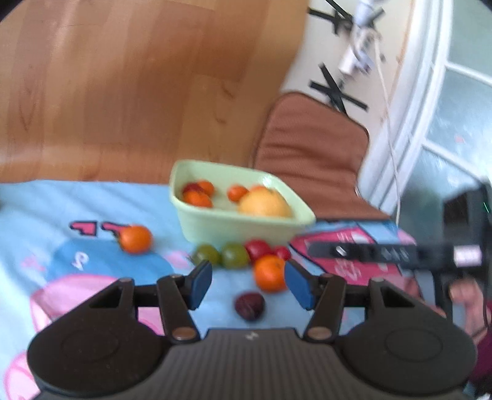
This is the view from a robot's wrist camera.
Input: Comparing closeness to the camera, which of these claims is accurate: the dark plum is nearer or the large yellow fruit at (x=265, y=204) is nearer?
(A) the dark plum is nearer (B) the large yellow fruit is nearer
Output: (A)
Input: If this picture were rotated 90 degrees counterclockwise, which of the dark plum or the large yellow fruit at (x=265, y=204) would be further left?
(A) the dark plum (B) the large yellow fruit
Output: (B)
Input: Suppose the photo is turned upside down. Does the large yellow fruit at (x=265, y=204) end up nearer the top than the orange mandarin at (x=269, y=273)?
(A) no (B) yes
Output: (A)
